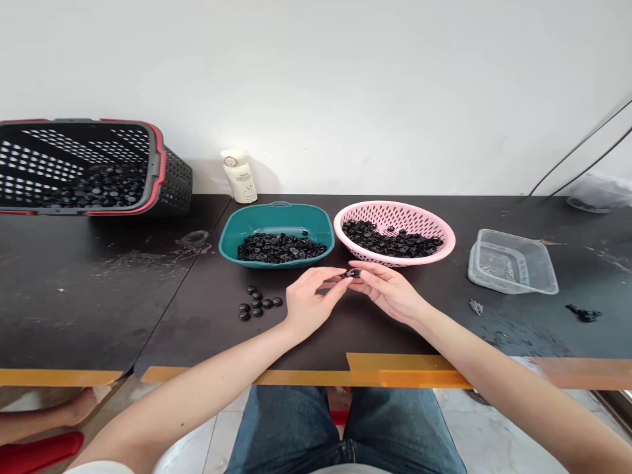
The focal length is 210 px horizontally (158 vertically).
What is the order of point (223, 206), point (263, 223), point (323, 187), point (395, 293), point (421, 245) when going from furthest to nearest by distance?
1. point (323, 187)
2. point (223, 206)
3. point (263, 223)
4. point (421, 245)
5. point (395, 293)

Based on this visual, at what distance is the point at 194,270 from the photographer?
41.8cm

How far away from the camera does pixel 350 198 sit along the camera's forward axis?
2.206ft

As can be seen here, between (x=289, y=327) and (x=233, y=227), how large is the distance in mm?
276

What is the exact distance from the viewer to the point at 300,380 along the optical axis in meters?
0.28

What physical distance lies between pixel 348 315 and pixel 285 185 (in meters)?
0.54

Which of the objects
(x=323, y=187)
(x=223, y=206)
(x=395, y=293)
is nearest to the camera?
(x=395, y=293)

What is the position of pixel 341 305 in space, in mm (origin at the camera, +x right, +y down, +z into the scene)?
(47, 172, 396)

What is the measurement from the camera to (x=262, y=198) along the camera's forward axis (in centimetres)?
65.9

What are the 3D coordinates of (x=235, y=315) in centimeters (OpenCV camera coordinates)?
(-13.8, 17.8, 34.8)

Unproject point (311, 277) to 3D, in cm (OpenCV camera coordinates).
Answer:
(-0.7, 7.1, 27.5)

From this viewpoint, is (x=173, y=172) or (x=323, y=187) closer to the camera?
(x=173, y=172)

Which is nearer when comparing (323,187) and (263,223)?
(263,223)

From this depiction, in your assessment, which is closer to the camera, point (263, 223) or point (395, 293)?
point (395, 293)

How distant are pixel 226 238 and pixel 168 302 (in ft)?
0.59

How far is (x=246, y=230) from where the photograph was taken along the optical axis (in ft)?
1.55

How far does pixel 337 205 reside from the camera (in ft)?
2.21

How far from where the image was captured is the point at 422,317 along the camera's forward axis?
0.29 m

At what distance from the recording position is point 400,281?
320 mm

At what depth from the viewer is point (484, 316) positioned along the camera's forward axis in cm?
37.6

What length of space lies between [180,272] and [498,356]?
1.754 ft

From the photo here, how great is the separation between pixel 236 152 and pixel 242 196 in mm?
153

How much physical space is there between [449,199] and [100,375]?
0.98 meters
